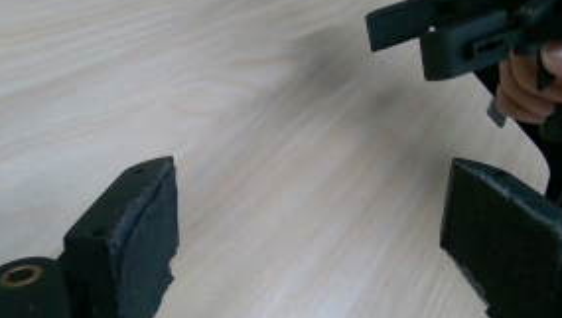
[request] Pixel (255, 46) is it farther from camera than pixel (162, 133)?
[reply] Yes.
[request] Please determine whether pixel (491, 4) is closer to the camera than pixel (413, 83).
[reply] Yes.
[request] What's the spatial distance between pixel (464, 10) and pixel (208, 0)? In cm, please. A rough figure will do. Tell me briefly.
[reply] The segment joining pixel (464, 10) and pixel (208, 0) has a length of 16 cm.
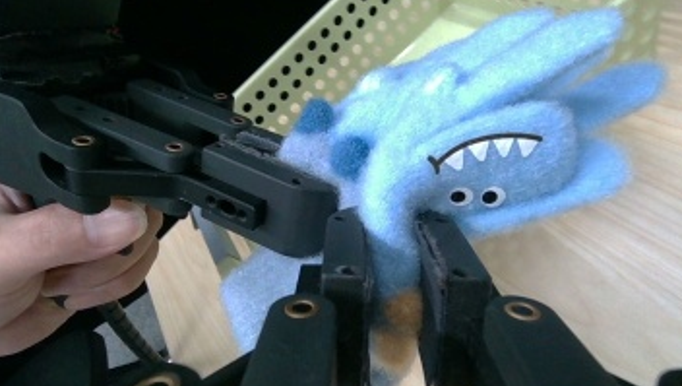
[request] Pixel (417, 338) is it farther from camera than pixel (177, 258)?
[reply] No.
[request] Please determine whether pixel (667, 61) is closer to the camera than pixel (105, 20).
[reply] No.
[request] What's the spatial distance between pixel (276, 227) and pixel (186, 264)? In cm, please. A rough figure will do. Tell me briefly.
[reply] The segment joining pixel (276, 227) and pixel (186, 264) has a length of 31 cm.
